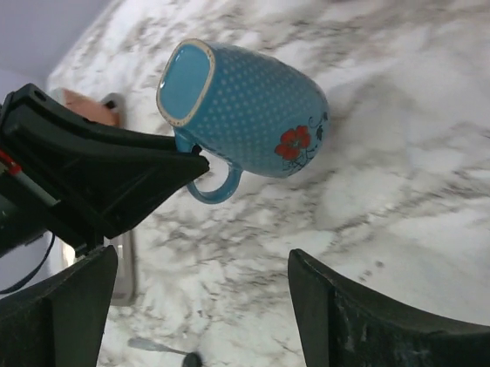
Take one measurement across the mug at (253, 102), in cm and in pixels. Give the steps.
Physical size ≈ 9.9 cm
Edges: (174, 131), (312, 81)
Apparent size = sqrt((312 - 174)^2 + (131 - 81)^2) = 147 px
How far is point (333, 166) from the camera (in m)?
0.302
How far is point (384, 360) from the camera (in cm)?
6.4
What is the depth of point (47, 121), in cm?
19.6
